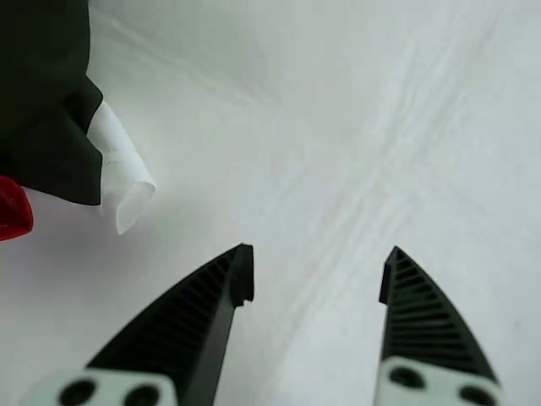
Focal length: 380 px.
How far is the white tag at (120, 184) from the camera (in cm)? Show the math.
True span ≈ 4.8 cm
Endpoints: (88, 130), (139, 216)
Span in pixels = √((139 − 88)² + (216 − 130)²) = 100 px
Depth = focal length × true span / span in pixels = 380 × 4.8 / 100 = 18.2 cm
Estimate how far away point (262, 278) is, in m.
0.220
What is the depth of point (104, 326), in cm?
23.0
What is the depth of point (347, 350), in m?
0.230
